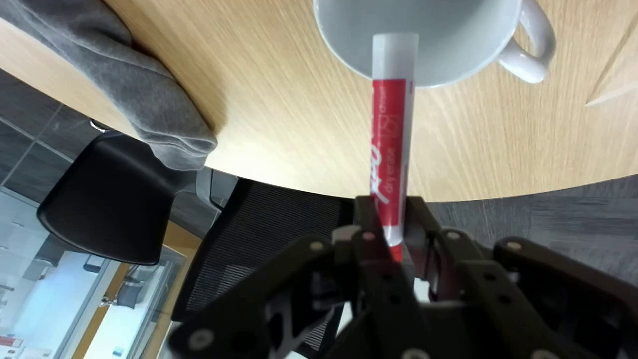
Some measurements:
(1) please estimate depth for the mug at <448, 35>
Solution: 20.8 cm.
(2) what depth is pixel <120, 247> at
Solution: 132.7 cm.
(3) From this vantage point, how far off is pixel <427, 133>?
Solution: 38.9 cm.
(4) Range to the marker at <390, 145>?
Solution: 14.7 cm.
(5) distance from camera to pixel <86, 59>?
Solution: 34.6 cm.
